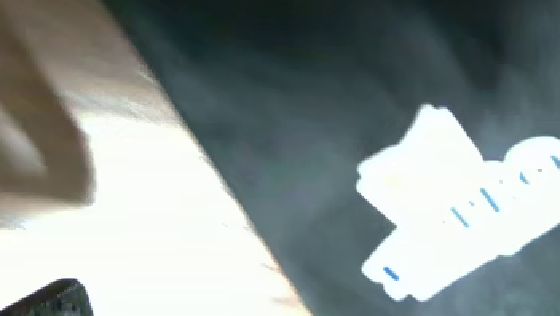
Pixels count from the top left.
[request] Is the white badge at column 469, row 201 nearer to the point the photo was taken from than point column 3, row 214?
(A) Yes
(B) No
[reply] B
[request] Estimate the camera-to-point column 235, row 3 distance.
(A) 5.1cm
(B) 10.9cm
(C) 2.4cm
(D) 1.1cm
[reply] B
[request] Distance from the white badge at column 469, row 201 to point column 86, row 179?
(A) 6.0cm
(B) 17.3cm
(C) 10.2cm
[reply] C
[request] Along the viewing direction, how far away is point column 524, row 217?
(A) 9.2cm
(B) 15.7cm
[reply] B
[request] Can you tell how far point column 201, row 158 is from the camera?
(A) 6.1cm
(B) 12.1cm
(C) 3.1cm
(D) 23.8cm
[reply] B
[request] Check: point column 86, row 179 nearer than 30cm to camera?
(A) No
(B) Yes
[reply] B
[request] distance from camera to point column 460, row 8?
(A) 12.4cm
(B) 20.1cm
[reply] A
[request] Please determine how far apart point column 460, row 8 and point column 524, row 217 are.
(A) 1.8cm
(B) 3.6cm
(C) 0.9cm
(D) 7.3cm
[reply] D
